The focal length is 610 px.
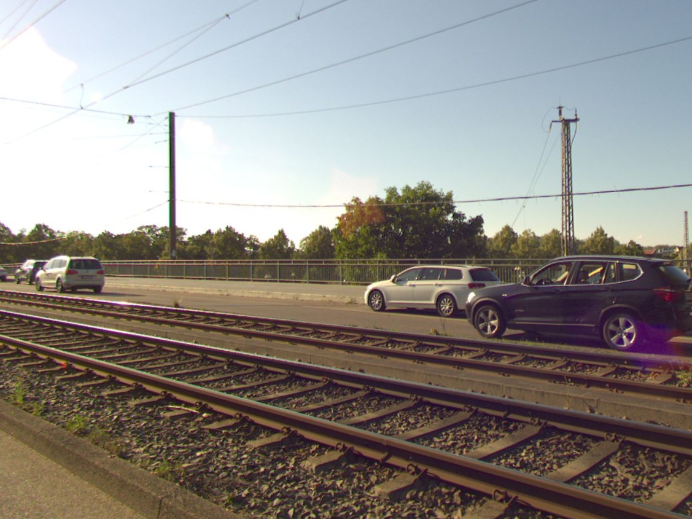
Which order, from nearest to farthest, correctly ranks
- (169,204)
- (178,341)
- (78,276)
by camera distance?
1. (178,341)
2. (78,276)
3. (169,204)

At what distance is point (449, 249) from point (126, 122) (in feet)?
54.9

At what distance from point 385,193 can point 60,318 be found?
24157 mm

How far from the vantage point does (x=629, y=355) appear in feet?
31.8

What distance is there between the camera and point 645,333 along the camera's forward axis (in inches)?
385

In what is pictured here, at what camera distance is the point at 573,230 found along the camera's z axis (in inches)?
1521

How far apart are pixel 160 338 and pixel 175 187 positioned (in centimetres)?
3527

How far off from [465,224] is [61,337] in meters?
24.8

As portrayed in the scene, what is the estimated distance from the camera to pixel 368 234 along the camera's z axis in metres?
32.7

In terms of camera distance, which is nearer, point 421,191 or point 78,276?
point 78,276

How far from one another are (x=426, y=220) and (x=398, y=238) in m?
1.87

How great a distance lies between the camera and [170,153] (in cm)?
4429

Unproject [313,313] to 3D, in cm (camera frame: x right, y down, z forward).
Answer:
(-92, 156, 1853)

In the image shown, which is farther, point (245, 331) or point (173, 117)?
point (173, 117)

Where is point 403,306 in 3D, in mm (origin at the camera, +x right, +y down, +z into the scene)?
(1743, 1357, 18300)

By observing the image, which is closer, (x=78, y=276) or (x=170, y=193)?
(x=78, y=276)

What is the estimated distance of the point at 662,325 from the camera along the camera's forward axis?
32.0 ft

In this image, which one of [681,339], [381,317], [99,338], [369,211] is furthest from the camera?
[369,211]

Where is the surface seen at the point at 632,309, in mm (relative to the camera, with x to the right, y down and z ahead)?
(4895, 832, 9967)

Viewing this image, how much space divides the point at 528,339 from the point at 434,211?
2156 centimetres

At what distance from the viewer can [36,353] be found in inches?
361

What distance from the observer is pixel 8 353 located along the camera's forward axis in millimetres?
9678

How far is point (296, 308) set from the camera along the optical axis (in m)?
20.8
